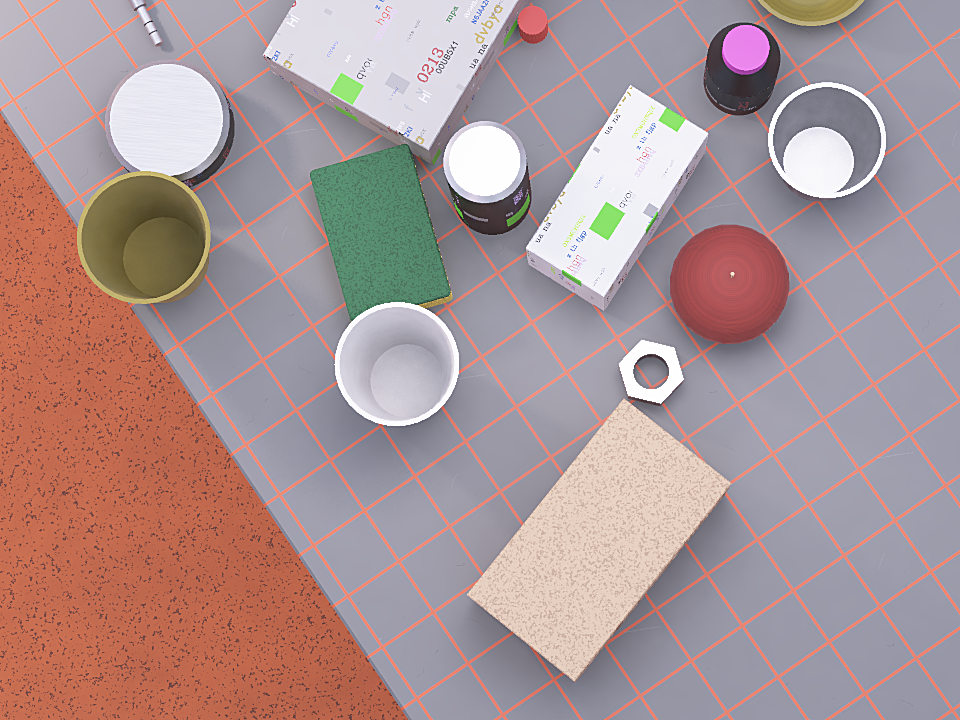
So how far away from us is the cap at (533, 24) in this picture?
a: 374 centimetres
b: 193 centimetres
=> b
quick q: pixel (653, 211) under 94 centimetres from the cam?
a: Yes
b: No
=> b
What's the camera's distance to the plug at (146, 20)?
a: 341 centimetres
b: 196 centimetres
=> b
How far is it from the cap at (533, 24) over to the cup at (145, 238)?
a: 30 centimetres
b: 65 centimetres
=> a
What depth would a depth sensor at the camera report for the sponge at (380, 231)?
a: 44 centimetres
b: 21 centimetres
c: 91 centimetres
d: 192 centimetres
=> d
